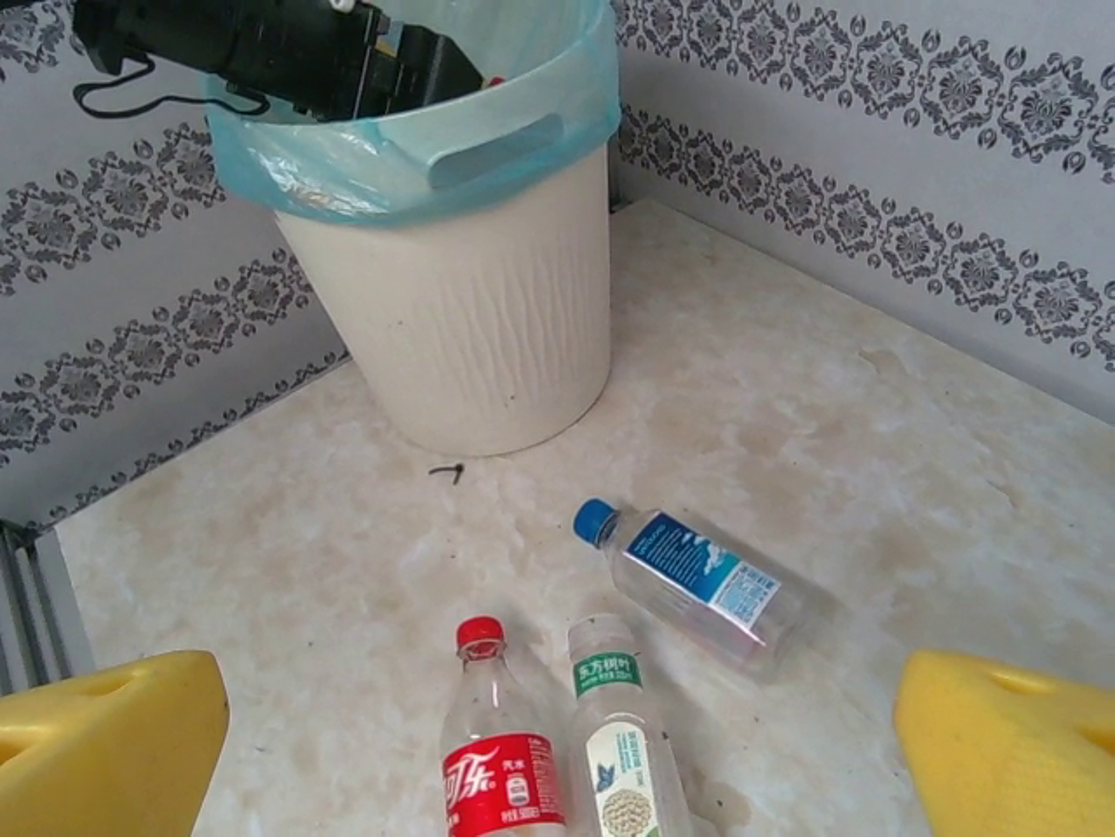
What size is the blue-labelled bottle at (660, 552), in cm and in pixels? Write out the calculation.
Physical size ≈ 15.8 cm
Endpoints: (586, 502), (789, 639)
Apparent size = √((789 - 586)² + (639 - 502)²) = 245 px
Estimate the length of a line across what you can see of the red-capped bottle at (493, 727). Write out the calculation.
Physical size ≈ 5.4 cm
Endpoints: (443, 732), (538, 724)
Apparent size = √((538 - 443)² + (732 - 724)²) = 95 px
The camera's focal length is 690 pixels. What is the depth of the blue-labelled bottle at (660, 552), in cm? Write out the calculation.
Distance from the camera = focal length · physical size / apparent size = 690 · 15.8 / 245 = 44.5 cm
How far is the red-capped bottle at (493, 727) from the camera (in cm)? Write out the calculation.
Distance from the camera = focal length · physical size / apparent size = 690 · 5.4 / 95 = 39.2 cm
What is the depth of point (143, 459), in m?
0.685
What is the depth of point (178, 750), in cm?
8.3
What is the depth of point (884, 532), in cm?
48.9
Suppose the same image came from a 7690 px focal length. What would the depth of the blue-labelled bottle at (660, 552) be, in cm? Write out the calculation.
Distance from the camera = focal length · physical size / apparent size = 7690 · 15.8 / 245 = 495.9 cm
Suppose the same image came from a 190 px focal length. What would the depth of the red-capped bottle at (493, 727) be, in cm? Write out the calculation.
Distance from the camera = focal length · physical size / apparent size = 190 · 5.4 / 95 = 10.8 cm
